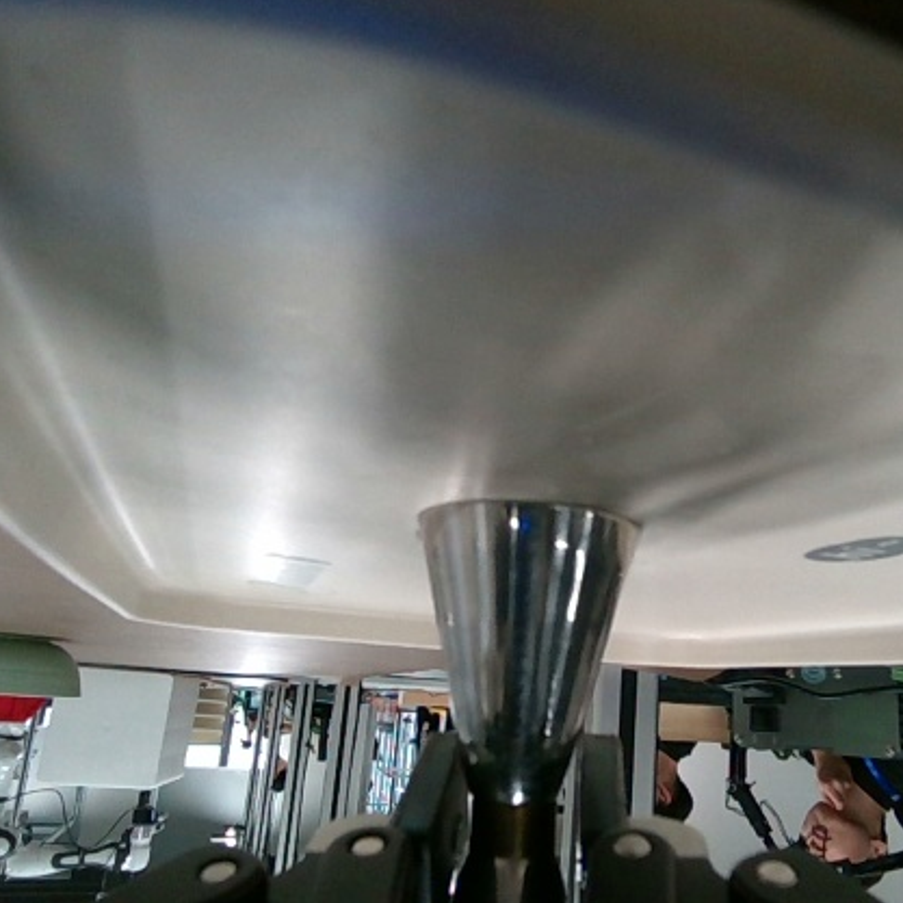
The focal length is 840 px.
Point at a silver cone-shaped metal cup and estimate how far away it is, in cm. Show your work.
Position in the image: (525, 574)
Endpoints: (466, 747), (535, 503)
Size in pixels = sqrt((535 - 466)^2 + (747 - 503)^2) = 254 px
Real size: about 4.3 cm
Distance from the camera = focal length * real size / size in pixels = 840 * 4.3 / 254 = 14.2 cm
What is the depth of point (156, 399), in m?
0.101
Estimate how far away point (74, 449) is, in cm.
12.1
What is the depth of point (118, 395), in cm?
10.0
